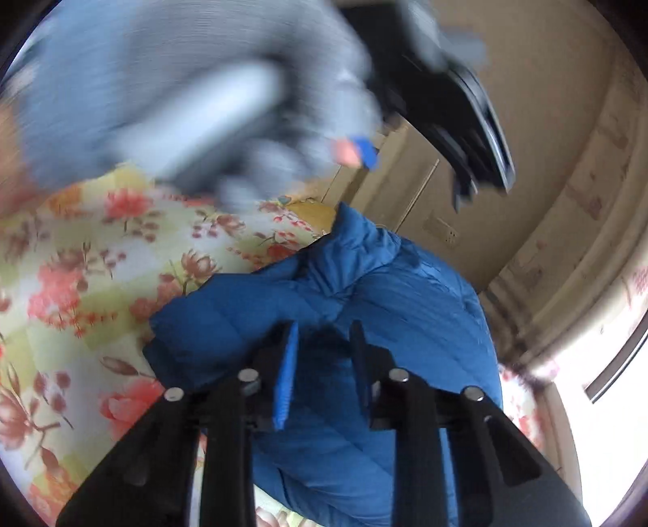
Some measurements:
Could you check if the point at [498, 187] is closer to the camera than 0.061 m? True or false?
False.
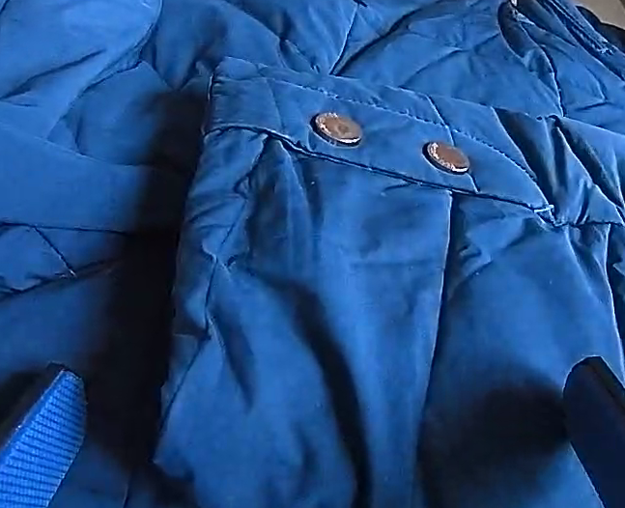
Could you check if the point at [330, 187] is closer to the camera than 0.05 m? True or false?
False.
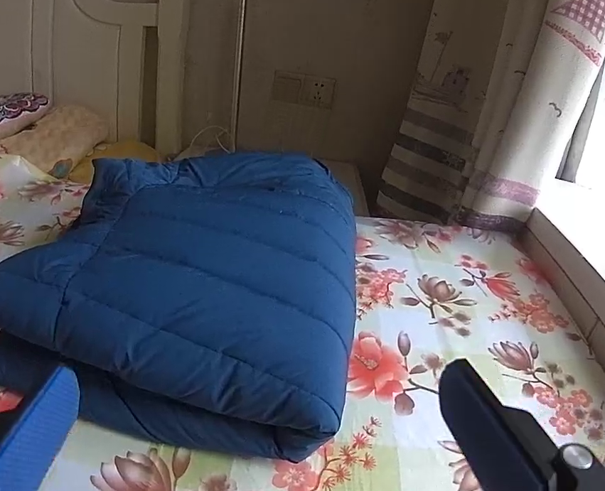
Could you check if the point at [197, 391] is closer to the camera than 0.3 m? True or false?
True.
